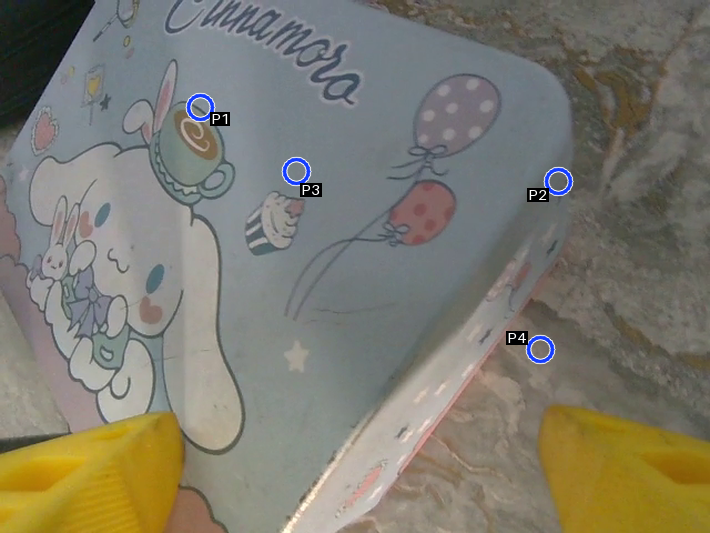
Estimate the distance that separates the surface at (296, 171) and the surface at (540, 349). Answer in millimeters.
Taking depth into account, the surface at (296, 171) and the surface at (540, 349) are 93 mm apart.
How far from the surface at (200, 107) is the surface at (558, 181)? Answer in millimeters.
From the surface at (558, 181) to the surface at (200, 107) it is 91 mm.
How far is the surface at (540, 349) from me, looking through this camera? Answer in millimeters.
The surface at (540, 349) sits 134 mm from the camera.
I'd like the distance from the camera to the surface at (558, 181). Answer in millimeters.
The camera is separated from the surface at (558, 181) by 78 mm.
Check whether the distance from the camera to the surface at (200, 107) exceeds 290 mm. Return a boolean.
False
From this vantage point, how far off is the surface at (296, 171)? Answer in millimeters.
Looking through the camera, the surface at (296, 171) is about 96 mm away.
